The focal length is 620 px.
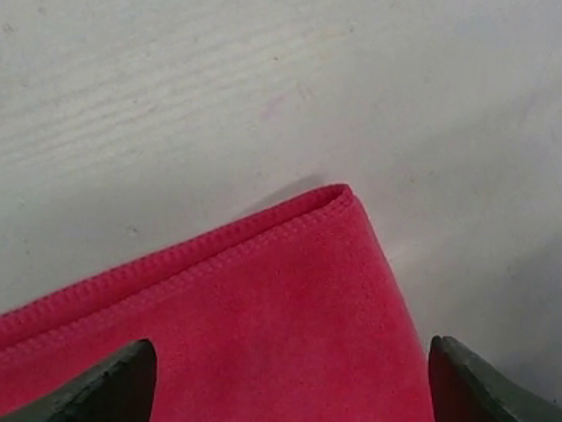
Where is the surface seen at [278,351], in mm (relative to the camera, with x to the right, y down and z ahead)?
(-1, 57, 251)

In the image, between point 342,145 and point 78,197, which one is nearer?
point 78,197

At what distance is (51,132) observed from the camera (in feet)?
0.78

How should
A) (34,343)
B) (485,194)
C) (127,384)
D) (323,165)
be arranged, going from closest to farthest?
(127,384)
(34,343)
(323,165)
(485,194)

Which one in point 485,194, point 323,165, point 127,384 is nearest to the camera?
point 127,384

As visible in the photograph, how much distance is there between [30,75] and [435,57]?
166mm

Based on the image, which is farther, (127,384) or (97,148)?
(97,148)

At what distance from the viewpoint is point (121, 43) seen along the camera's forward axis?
24.1cm

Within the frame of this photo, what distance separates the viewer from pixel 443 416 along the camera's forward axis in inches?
5.05

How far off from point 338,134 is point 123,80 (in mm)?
89

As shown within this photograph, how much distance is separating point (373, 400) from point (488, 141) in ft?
0.42

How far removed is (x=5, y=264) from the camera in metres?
0.23

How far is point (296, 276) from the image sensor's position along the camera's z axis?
24.8 cm

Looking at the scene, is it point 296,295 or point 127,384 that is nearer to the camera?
point 127,384

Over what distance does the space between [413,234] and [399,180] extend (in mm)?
25

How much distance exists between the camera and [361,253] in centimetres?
25.0

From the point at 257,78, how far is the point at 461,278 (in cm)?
13.0

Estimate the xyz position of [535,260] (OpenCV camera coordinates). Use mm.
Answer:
(126, 25, 295)

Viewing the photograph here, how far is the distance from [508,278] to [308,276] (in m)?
0.11

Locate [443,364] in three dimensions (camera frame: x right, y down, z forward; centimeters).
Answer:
(3.5, 3.3, 13.0)

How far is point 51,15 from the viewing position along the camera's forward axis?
0.768 ft

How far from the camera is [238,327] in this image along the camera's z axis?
9.68 inches

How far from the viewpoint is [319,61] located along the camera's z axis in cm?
26.1
